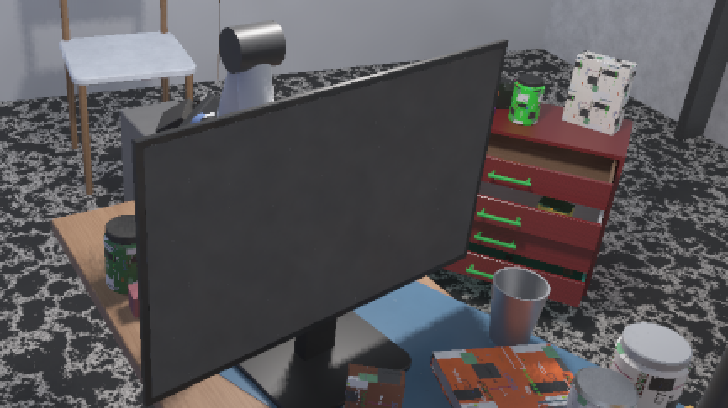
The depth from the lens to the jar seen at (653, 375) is 1063 mm.
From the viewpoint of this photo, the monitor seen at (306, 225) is 1021 mm away.
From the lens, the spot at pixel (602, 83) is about 2492 mm away.
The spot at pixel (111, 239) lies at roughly 1209 mm from the camera.
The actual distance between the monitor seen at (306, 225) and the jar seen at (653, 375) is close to 456 mm.
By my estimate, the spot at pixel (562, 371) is 1191 mm from the camera.
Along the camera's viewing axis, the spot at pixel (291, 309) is 1074 mm out.
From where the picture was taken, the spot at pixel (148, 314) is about 897 mm away.
